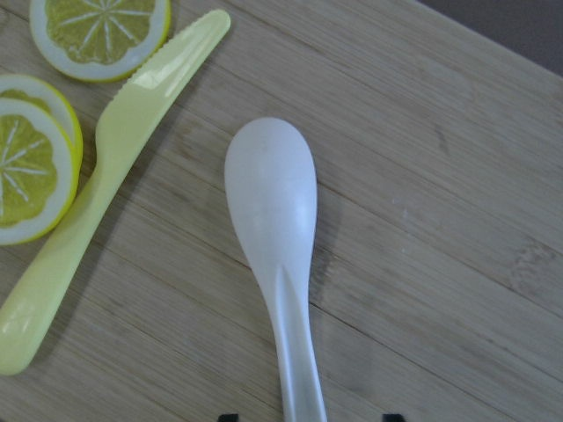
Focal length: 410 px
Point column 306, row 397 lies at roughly 0.16 m from the camera.
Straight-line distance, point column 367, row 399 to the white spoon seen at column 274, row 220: 0.09 m.
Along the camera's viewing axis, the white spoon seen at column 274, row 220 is 0.16 m out.
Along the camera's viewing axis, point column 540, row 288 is 0.17 m out.
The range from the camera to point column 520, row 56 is 0.17 m.
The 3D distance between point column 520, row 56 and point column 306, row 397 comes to 0.17 m.
